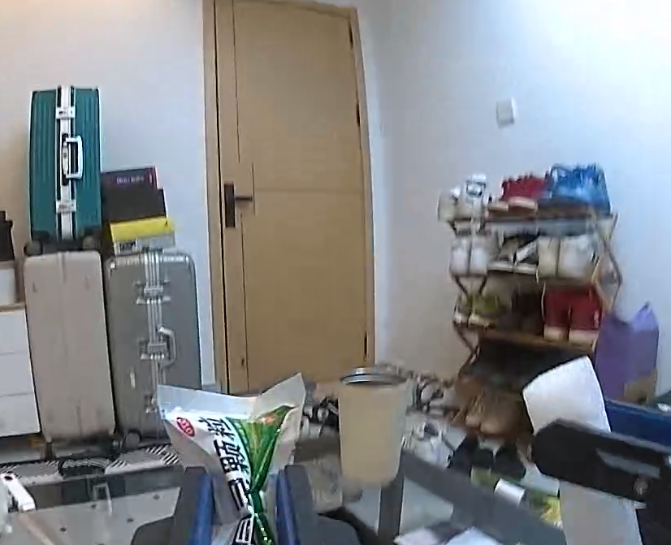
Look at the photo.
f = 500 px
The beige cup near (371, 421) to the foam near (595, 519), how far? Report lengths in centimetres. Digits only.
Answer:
40
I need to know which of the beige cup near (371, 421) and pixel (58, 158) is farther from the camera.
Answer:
pixel (58, 158)
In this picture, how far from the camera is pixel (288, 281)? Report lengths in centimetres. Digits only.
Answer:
249
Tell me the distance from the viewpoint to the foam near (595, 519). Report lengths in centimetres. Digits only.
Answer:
14
